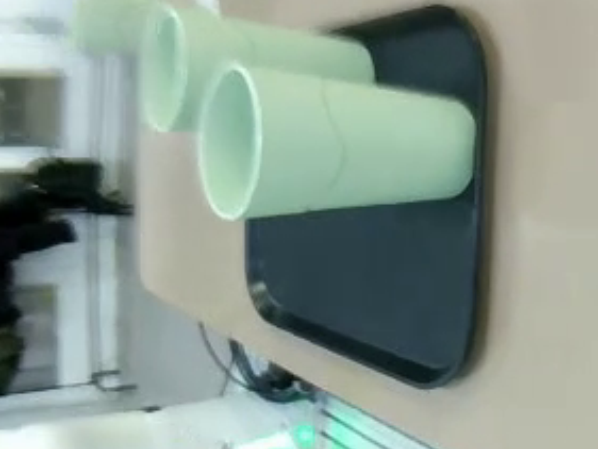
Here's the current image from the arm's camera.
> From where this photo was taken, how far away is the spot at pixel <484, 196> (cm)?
47.6
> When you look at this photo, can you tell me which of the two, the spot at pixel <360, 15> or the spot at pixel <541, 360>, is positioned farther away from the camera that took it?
spot at pixel <360, 15>
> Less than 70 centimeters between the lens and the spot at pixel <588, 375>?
yes
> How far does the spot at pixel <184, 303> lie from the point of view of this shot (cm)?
97.8
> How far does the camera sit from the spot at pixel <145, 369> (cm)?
408.8
